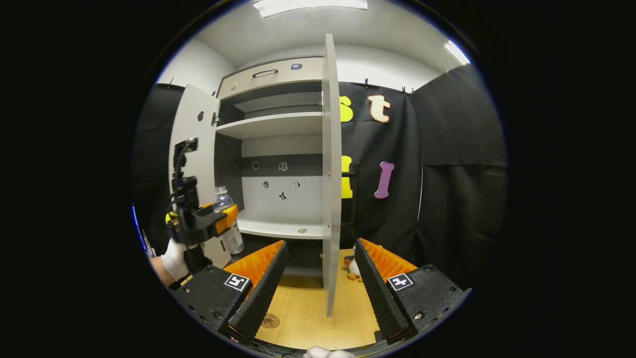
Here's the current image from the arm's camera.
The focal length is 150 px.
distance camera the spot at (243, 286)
Estimated at 0.060 metres.
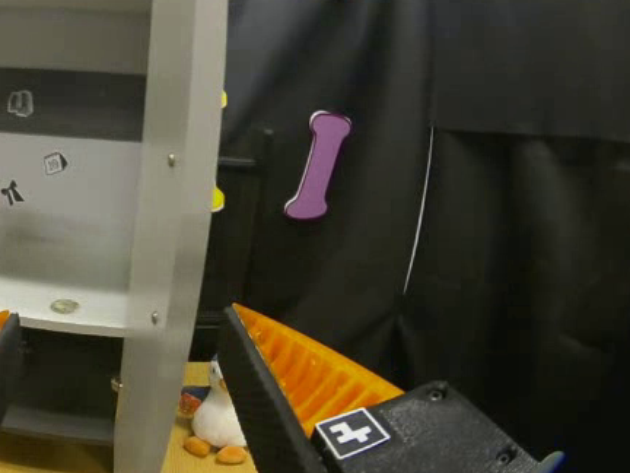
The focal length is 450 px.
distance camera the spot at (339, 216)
Estimated at 1.177 metres.
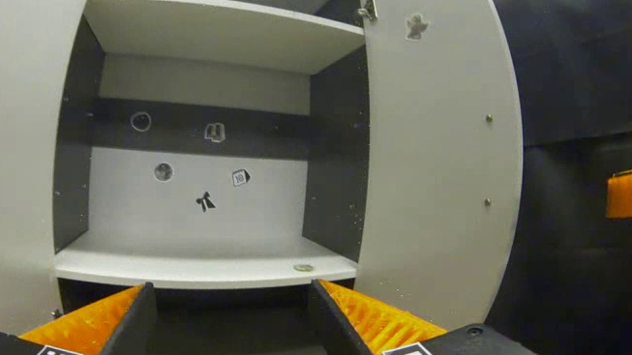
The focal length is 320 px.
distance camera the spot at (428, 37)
Estimated at 0.355 metres.
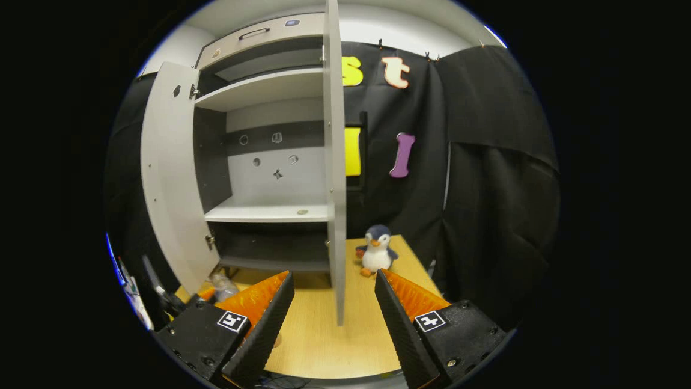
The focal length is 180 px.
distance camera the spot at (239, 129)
Estimated at 0.621 metres.
